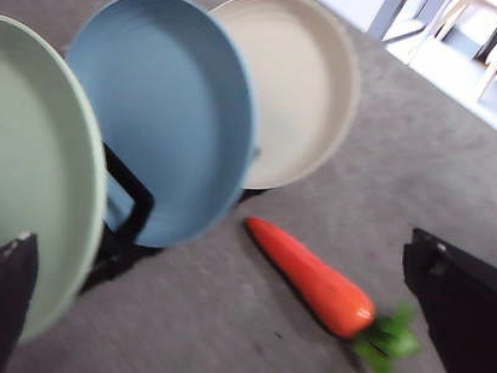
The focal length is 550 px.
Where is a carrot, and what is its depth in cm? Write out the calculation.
Location: (344, 309)
Edges: (252, 217), (364, 328)
Apparent size = sqrt((364 - 252)**2 + (328 - 217)**2) = 158 px
True size ~ 14.2 cm
Distance from the camera = focal length * true size / apparent size = 550 * 14.2 / 158 = 49.4 cm
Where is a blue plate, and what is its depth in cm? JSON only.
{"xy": [160, 71], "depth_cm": 45.9}
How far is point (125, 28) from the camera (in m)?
0.467
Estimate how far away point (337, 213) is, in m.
0.604
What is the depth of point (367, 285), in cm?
53.8
